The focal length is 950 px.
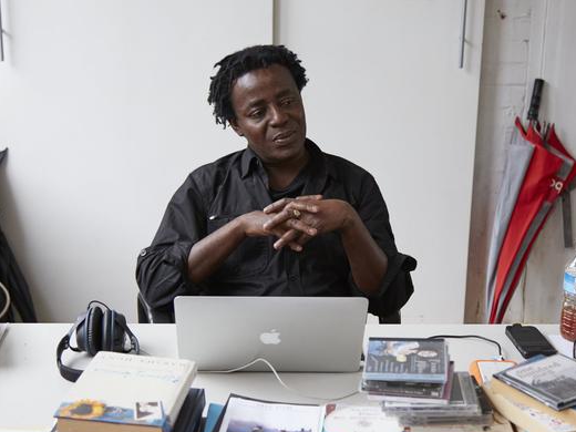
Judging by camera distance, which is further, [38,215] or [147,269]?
[38,215]

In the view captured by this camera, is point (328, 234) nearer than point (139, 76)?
Yes

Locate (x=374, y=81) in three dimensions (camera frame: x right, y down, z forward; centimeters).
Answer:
(31, -48, 338)

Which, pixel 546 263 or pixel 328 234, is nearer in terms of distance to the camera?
pixel 328 234

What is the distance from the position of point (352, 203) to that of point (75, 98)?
1.41 m

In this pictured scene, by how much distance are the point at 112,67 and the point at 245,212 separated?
4.12 ft

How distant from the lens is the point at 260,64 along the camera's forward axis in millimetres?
2279

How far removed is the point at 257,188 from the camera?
232 centimetres

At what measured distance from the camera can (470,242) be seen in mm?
3615

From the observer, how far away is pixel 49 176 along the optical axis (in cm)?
342

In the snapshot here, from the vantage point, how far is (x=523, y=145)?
3402 millimetres

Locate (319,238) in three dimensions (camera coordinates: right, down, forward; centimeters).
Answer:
(8, 5, 226)

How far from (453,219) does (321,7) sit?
0.91m

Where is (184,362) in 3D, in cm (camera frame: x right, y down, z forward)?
(-18, 26, 165)

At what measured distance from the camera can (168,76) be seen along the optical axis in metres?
3.34

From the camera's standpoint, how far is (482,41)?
3.38 m

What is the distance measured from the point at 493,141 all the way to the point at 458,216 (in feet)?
1.00

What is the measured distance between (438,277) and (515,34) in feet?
3.02

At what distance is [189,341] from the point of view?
183cm

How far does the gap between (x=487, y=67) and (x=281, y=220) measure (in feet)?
5.48

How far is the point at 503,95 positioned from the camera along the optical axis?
3.46 m
